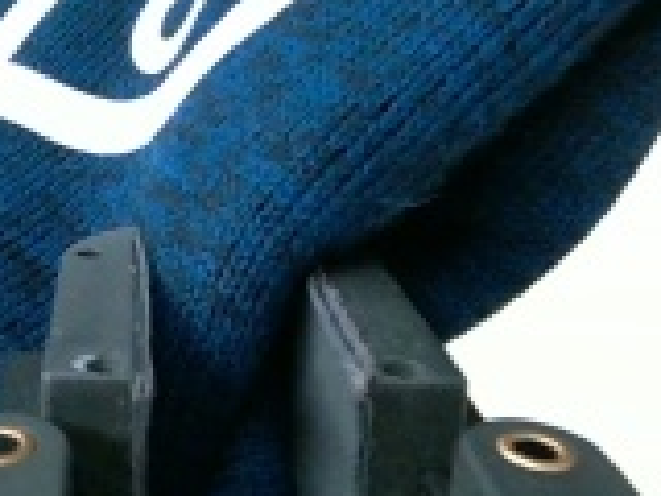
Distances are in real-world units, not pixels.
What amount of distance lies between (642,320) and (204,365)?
28.7cm

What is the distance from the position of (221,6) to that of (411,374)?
58 millimetres

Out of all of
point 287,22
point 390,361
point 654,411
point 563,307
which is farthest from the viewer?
point 563,307

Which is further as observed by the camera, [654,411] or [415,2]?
[654,411]

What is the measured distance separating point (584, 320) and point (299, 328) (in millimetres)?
286

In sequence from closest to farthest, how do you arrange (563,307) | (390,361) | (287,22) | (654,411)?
(390,361) → (287,22) → (654,411) → (563,307)

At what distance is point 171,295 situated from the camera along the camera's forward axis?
91 mm

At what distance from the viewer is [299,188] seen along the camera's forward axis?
0.087 meters

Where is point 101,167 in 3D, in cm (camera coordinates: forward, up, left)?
(11.2, 1.0, 2.9)

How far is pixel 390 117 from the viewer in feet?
0.281

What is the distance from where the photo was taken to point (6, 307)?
109 mm

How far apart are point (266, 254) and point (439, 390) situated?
0.072 ft

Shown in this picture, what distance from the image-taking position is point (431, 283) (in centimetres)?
10.2

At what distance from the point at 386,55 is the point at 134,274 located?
3.2cm

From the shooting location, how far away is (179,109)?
0.337 feet

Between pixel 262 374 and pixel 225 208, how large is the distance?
18mm

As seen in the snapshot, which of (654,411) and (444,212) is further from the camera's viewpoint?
(654,411)

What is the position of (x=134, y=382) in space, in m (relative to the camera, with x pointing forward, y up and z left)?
(0.069, -0.010, 0.015)

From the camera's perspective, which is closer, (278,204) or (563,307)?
(278,204)

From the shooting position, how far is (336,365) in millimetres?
79

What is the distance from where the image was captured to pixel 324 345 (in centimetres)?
8.2

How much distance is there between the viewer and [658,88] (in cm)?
9.8

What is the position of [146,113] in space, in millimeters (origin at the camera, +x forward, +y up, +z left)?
(111, 17, 23)
